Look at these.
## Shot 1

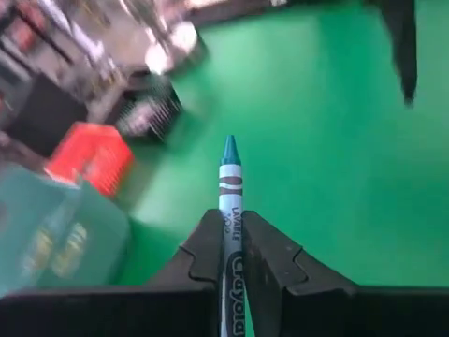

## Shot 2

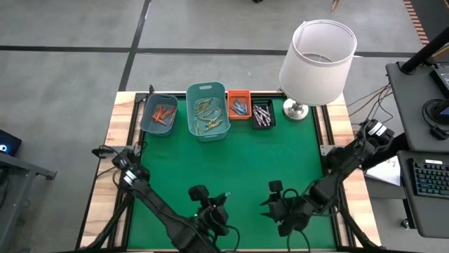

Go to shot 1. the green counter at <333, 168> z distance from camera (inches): 13.3
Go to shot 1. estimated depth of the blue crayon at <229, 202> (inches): 3.9
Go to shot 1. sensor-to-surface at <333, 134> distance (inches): 14.2
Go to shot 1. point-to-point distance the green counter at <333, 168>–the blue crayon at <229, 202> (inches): 10.4
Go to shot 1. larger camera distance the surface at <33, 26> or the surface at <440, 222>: surface at <33, 26>
